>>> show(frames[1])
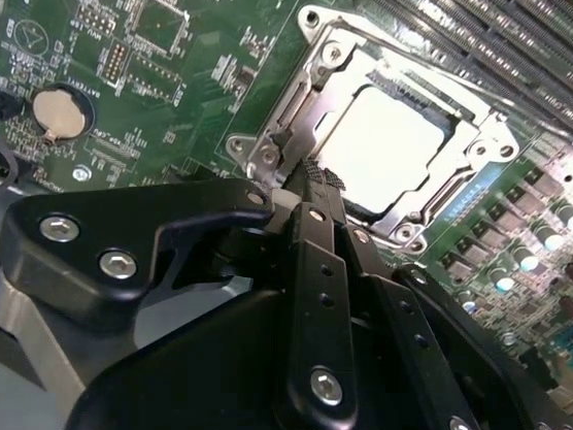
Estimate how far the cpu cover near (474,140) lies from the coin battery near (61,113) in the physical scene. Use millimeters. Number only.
161
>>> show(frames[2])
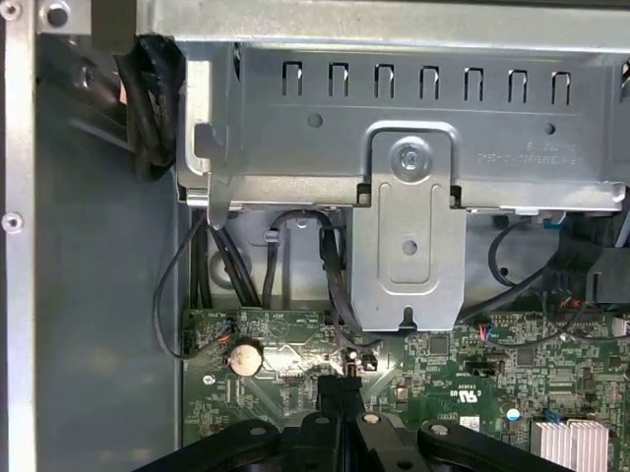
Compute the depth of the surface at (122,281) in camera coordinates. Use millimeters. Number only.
166
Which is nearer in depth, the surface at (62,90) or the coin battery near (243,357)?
surface at (62,90)
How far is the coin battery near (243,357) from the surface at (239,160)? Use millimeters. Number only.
135
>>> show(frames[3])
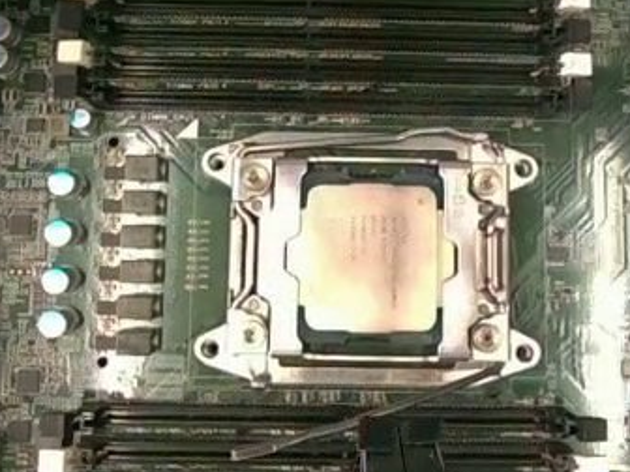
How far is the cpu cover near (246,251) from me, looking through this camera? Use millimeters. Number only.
224
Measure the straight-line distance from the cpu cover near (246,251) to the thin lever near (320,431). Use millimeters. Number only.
57
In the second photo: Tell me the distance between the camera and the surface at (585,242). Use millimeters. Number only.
185
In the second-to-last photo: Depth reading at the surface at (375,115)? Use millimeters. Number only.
161
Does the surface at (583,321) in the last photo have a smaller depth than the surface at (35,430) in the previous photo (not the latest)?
no
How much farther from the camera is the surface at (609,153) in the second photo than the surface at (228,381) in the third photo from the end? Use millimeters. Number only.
98
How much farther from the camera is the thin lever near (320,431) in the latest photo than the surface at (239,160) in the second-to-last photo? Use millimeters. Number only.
70
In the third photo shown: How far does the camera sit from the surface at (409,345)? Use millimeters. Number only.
222
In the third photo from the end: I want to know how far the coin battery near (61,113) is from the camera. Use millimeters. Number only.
156
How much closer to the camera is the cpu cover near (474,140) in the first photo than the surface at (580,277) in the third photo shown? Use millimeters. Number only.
67
